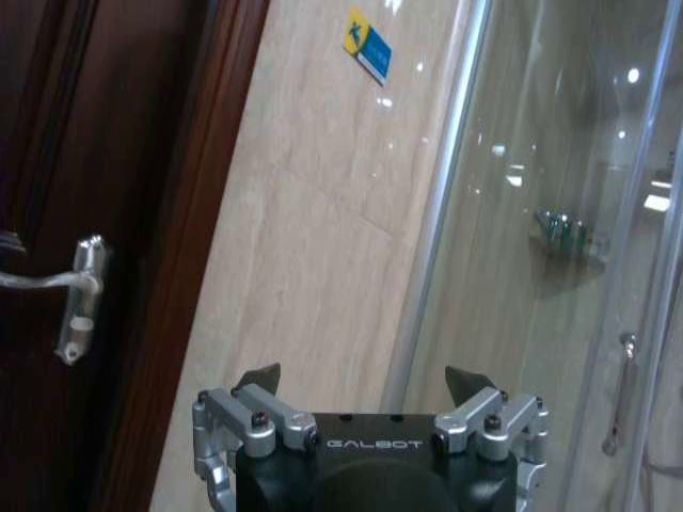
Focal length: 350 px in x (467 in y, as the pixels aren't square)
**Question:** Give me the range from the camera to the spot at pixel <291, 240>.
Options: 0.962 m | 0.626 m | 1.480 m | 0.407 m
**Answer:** 0.626 m

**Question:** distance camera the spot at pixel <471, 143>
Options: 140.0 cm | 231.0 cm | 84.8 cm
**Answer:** 84.8 cm

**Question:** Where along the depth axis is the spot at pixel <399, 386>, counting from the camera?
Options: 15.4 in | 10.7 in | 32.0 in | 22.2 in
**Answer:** 32.0 in

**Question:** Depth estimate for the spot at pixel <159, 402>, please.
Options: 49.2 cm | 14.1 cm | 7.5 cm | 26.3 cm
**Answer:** 49.2 cm

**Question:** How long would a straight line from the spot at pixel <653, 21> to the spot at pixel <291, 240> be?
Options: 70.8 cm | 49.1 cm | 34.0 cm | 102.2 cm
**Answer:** 70.8 cm

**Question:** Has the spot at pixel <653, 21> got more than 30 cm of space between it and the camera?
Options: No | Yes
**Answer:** Yes

